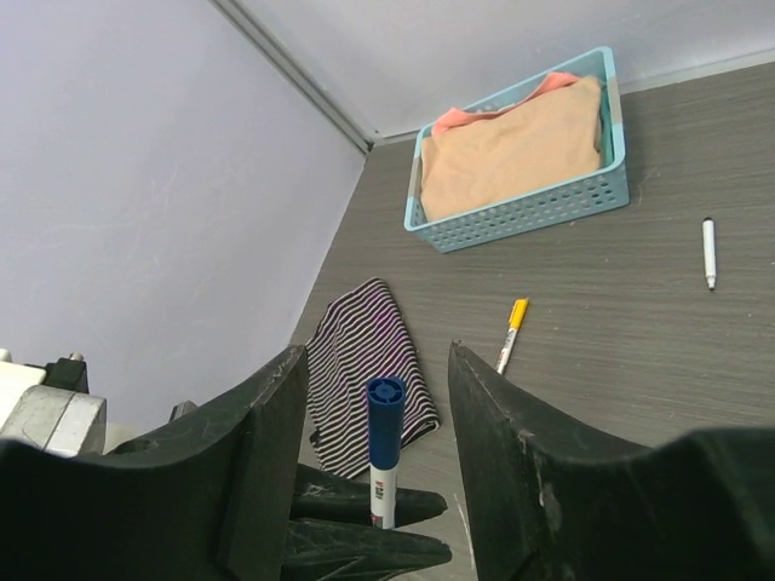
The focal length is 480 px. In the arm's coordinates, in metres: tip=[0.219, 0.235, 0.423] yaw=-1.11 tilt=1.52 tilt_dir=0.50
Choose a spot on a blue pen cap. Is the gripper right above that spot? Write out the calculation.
Blue pen cap: pixel (385, 392)
Where the gripper would land: (656, 536)
Offset right in the image: about 0.004 m
Offset up in the image: about -0.014 m (measured parallel to the ground, though from here the point appears above the landing spot)
Image right, in the arm's axes = (cos(yaw), sin(yaw)) = (cos(-1.11), sin(-1.11)) = (0.445, -0.896)
Image up, in the arm's axes = (-sin(yaw), cos(yaw)) = (0.896, 0.445)
Move = offset right * image right + offset up * image up = 0.004 * (0.445, -0.896) + (-0.014) * (0.896, 0.445) = (-0.011, -0.010) m
Goal = tip + move = (0.219, 0.235) + (-0.011, -0.010) = (0.208, 0.225) m
Distance to move = sqrt((-0.011)^2 + (-0.010)^2) = 0.015 m
Lined up (within 0.02 m)? 0.015 < 0.02, so yes
